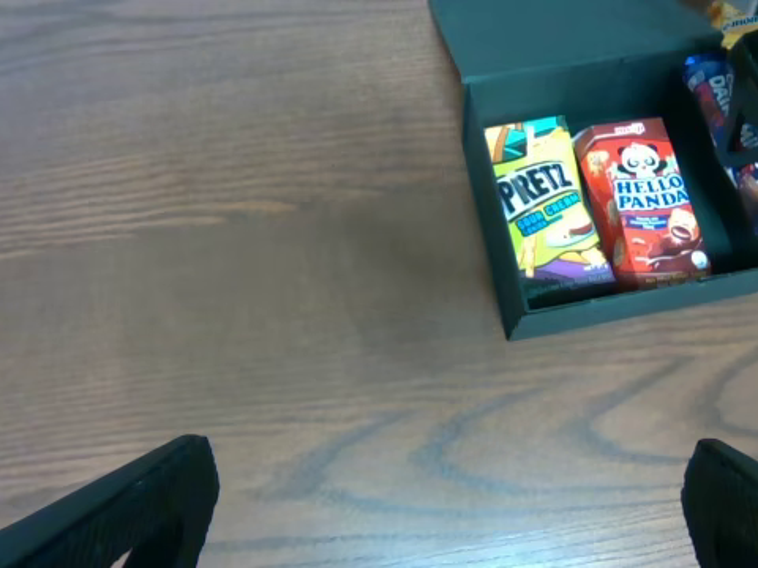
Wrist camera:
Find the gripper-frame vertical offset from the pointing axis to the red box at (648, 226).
5.2 cm down.
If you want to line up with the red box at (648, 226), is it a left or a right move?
Right.
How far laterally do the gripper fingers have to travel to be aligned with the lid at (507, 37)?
4.8 cm right.
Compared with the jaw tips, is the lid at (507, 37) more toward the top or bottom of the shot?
Top.
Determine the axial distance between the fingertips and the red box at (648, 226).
27.7 cm.
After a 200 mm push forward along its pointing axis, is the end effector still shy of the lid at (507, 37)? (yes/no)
Yes.
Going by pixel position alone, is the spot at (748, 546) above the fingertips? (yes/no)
No.
